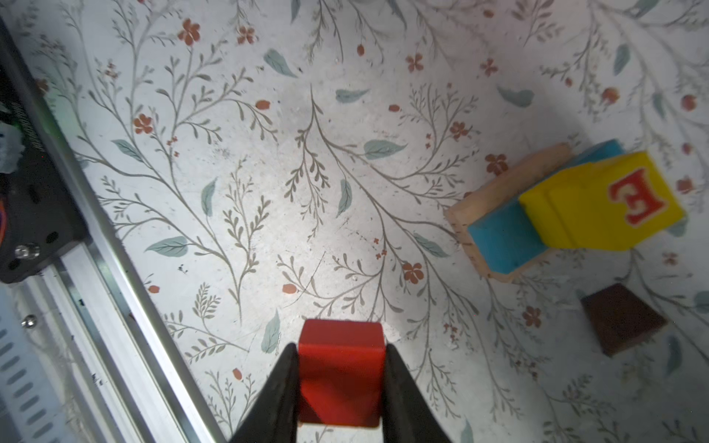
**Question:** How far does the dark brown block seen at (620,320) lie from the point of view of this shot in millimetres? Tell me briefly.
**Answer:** The depth is 161 mm.

